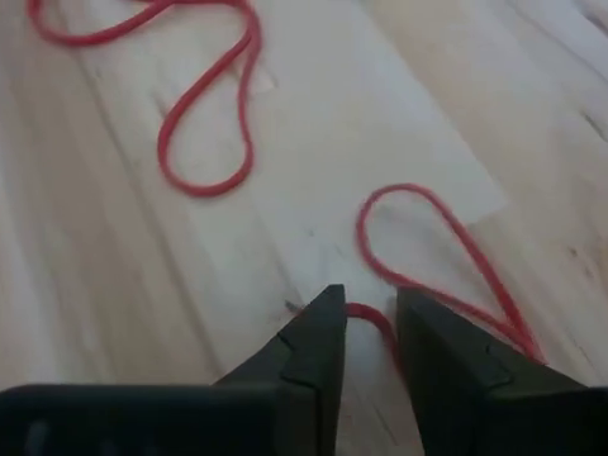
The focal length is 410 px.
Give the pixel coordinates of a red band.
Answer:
(370, 318)

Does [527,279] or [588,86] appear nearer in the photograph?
[527,279]

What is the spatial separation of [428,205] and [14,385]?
0.106 metres

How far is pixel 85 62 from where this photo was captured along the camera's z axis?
0.120 metres

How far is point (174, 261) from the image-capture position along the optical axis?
10.1 centimetres

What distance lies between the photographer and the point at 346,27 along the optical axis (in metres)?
0.126

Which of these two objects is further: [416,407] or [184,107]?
[184,107]

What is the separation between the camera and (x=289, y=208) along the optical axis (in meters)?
0.106

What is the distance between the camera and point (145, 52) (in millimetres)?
121

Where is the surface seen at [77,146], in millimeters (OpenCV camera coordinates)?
(-59, -21, 111)

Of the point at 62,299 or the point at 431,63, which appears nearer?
the point at 62,299

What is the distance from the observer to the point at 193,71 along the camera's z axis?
0.119 meters

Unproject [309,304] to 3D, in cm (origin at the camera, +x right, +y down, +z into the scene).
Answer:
(0.1, 1.7, 9.3)

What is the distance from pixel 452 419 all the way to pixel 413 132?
76 mm

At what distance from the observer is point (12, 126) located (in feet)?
0.369

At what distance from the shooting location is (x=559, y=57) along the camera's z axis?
12.5 cm

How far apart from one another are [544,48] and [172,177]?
0.121 meters

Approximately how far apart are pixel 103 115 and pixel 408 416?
0.357 feet
